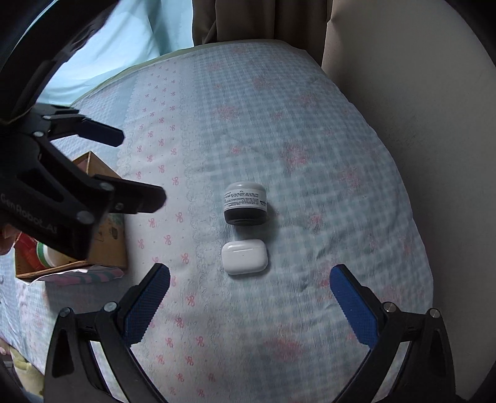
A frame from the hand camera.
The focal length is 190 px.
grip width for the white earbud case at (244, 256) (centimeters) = 6
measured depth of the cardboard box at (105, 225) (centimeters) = 21
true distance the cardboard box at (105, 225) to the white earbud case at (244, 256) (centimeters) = 20
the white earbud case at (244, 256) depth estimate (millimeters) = 235
